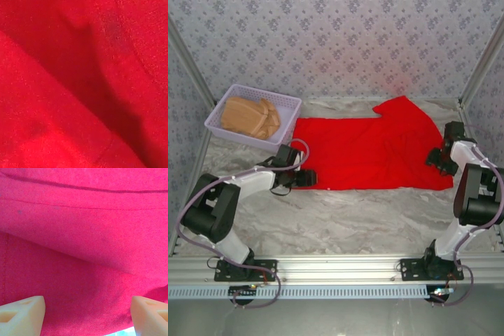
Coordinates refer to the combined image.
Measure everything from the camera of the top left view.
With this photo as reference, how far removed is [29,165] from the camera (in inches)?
4.62

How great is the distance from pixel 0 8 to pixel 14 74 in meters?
0.022

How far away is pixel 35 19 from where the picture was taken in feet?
0.373

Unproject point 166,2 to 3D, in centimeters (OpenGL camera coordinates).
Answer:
(2.7, 2.7, -10.9)

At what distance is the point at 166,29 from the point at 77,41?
30mm

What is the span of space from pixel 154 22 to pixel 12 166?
70 millimetres

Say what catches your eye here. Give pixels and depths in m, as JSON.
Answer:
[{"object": "stitched hem", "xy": [154, 58], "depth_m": 0.110}]

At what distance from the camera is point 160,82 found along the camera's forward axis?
11.1cm

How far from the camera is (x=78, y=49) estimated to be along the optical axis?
0.116 metres

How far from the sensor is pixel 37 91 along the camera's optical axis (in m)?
0.113

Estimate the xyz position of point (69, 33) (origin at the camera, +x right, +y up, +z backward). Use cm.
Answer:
(-0.5, 1.8, -11.6)

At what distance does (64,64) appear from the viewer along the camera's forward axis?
116mm

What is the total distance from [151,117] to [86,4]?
4.5cm

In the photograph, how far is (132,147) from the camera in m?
0.116

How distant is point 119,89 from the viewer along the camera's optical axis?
0.114 m
